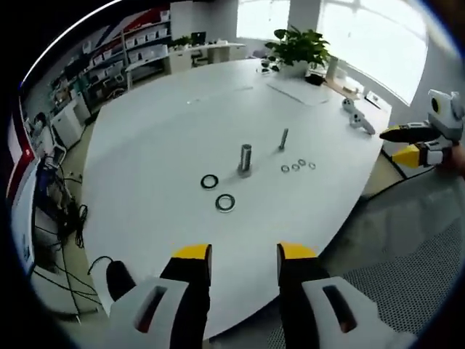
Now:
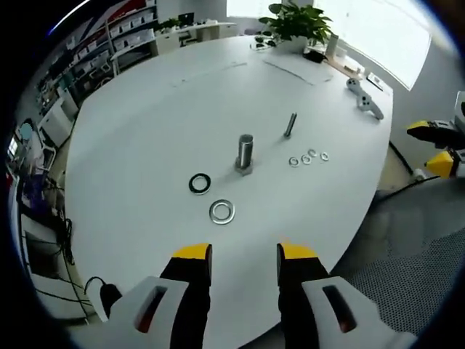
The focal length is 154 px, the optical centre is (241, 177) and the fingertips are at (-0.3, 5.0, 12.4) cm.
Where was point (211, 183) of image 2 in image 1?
[218, 182]
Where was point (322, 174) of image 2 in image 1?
[310, 180]
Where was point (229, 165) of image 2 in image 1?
[233, 170]
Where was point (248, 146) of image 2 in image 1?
[248, 152]
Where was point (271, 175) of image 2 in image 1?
[266, 178]
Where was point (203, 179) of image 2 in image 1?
[212, 179]
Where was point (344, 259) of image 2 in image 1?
[329, 252]
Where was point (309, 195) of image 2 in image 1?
[297, 195]
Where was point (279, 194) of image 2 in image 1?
[272, 193]
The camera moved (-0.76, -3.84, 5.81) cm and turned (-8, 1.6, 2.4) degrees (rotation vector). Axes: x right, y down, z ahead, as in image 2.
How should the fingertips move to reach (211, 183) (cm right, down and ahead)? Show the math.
Match in image 1: (218, 182)
Lens distortion: small
With the camera's turn undone = (218, 182) rotated by (8, -1.6, -2.4) degrees = (213, 161)
Parallax in y = 161 − 183 = -22 px
Pixels from centre = 161 − 177 = -16 px
Depth = (focal length × move down − pixels from centre × move ahead) ÷ parallax = (154 × (-3.84) − (-16) × 5.81) ÷ (-22) = (-591.36 − (-92.96)) ÷ (-22) = -498.4 ÷ (-22) = 22.7 cm
Right of the camera = (x − centre x) × depth ÷ focal length = (211 − 241) × 22.7 ÷ 154 = -4.4 cm
Down from the camera = (y − centre y) × depth ÷ focal length = (183 − 177) × 22.7 ÷ 154 = 0.9 cm
From the fingertips = (right, down, depth) − fingertips = (-4.4, 0.9, 22.7) − (-0.3, 5.0, 12.4) = (-4.1, -4.1, 10.3) cm
Between the fingers? no
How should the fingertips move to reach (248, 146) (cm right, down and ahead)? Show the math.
Match in image 1: (248, 152)
Lens distortion: small
With the camera's turn undone = (248, 152) rotated by (8, -1.6, -2.4) degrees = (242, 129)
Parallax in y = 129 − 146 = -17 px
Pixels from centre = 129 − 177 = -48 px
Depth = (focal length × move down − pixels from centre × move ahead) ÷ parallax = (154 × (-3.84) − (-48) × 5.81) ÷ (-17) = (-591.36 − (-278.88)) ÷ (-17) = -312.48 ÷ (-17) = 18.4 cm
Right of the camera = (x − centre x) × depth ÷ focal length = (248 − 241) × 18.4 ÷ 154 = 0.8 cm
Down from the camera = (y − centre y) × depth ÷ focal length = (146 − 177) × 18.4 ÷ 154 = -3.7 cm
From the fingertips = (right, down, depth) − fingertips = (0.8, -3.7, 18.4) − (-0.3, 5.0, 12.4) = (1.1, -8.7, 6.0) cm
Between the fingers? no
